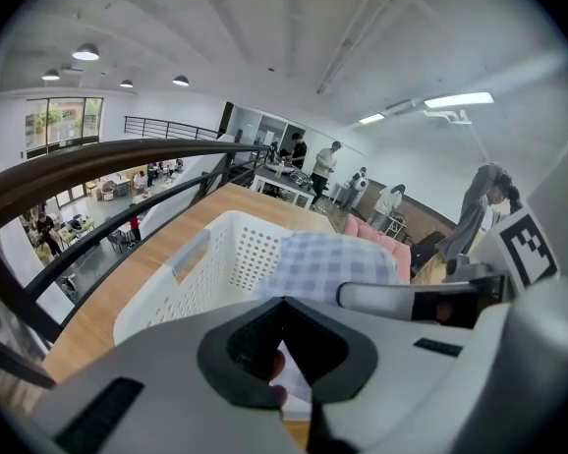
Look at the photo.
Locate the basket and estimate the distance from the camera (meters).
x=203, y=271, 0.20 metres
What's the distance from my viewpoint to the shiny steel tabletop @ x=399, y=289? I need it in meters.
not in view
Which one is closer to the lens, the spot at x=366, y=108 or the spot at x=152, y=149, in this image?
spot at x=152, y=149
